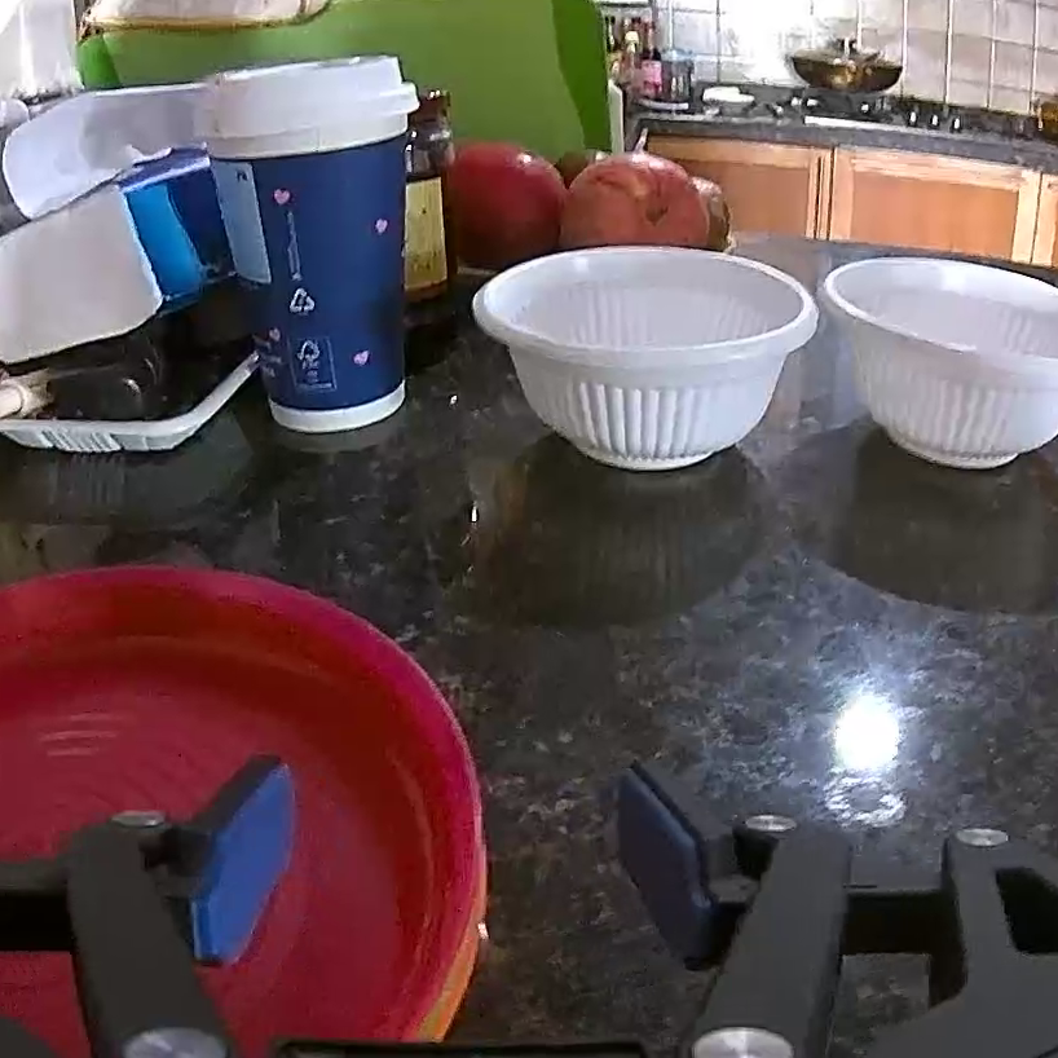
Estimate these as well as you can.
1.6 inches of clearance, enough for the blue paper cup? nope
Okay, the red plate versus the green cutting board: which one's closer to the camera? the red plate
